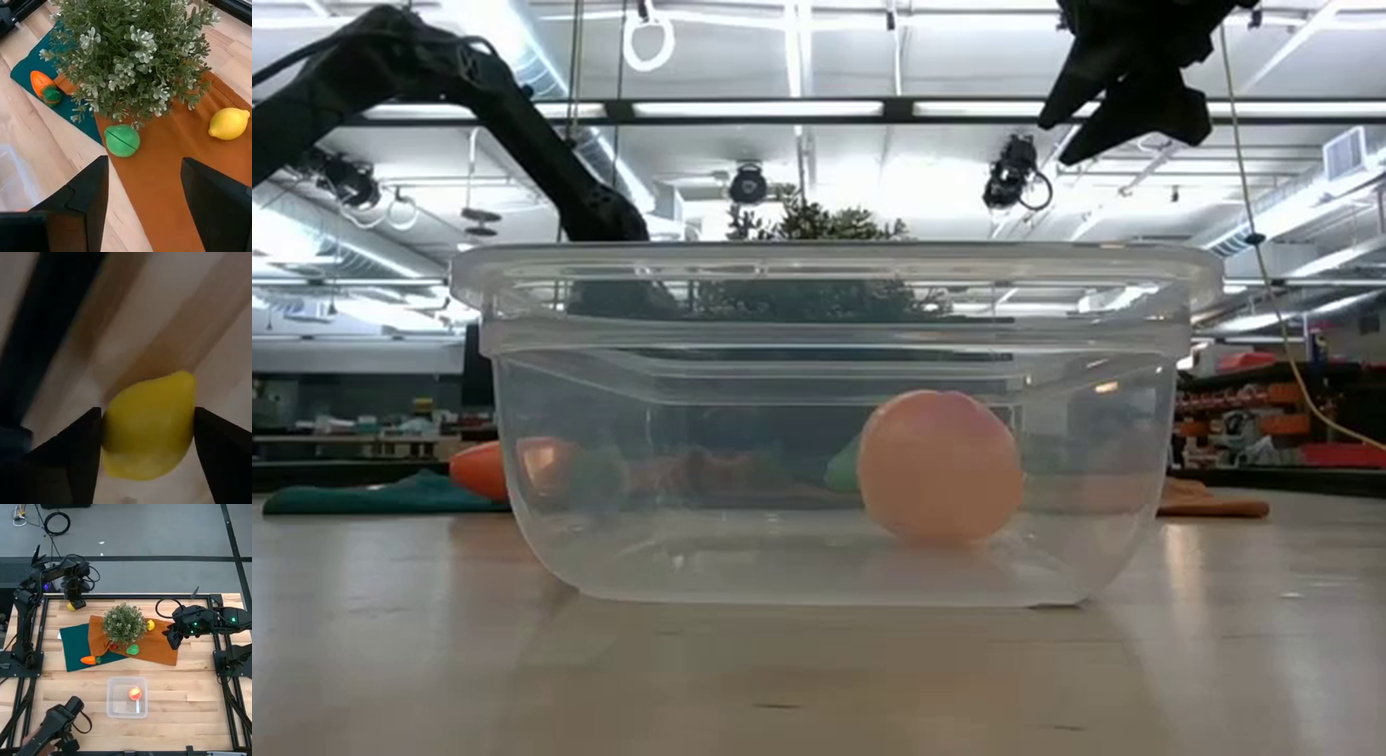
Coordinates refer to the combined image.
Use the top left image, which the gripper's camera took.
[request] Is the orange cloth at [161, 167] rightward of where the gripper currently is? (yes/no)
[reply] yes
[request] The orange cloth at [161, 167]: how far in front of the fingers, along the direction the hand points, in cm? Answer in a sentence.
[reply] Depth-wise, along the approach, the orange cloth at [161, 167] lies in front of the fingers by 20cm.
